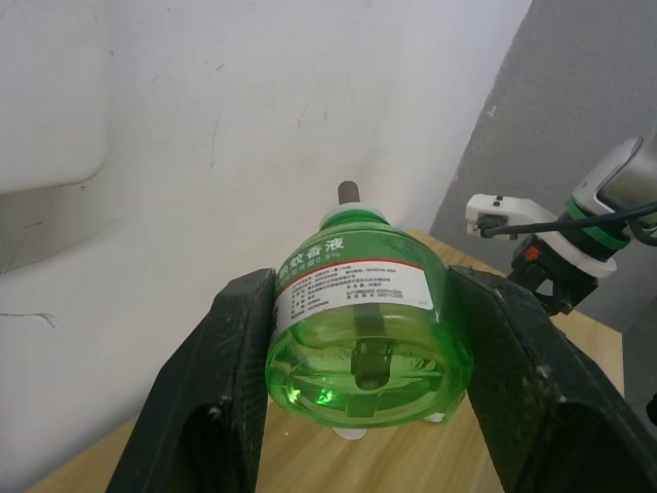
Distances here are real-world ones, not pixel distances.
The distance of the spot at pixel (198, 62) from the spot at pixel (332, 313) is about 6.0 inches.
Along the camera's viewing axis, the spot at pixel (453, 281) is 3.4 inches out.
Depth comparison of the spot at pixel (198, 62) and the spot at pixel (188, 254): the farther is the spot at pixel (188, 254).
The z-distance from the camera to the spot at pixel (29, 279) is 6.2 inches.
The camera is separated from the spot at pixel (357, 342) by 2.9 inches.
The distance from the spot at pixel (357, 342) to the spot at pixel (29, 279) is 5.8 inches.
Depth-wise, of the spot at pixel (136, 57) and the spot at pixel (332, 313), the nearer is the spot at pixel (332, 313).
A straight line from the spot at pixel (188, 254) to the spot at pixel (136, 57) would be 4.4 inches long.
